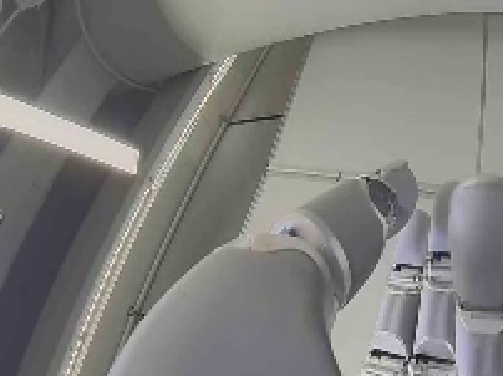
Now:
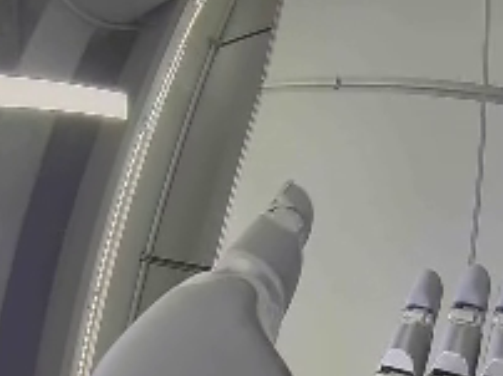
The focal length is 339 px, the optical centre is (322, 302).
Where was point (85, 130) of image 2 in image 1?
[93, 177]
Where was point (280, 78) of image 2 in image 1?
[285, 164]
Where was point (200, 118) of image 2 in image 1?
[203, 189]
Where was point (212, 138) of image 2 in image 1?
[213, 211]
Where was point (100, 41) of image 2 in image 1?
[119, 95]
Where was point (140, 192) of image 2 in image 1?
[138, 250]
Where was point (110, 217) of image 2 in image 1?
[107, 267]
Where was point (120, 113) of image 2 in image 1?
[130, 167]
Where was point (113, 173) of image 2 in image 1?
[115, 224]
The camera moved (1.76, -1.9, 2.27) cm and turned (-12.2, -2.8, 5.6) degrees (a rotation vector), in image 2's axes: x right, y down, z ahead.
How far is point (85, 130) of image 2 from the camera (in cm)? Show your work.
Match in image 1: (93, 177)
Lens distortion: too large to triangulate
Estimated depth ≈ 141.6 cm
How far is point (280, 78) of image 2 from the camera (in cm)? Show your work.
Match in image 1: (285, 164)
Lens distortion: too large to triangulate
Estimated depth ≈ 120.0 cm
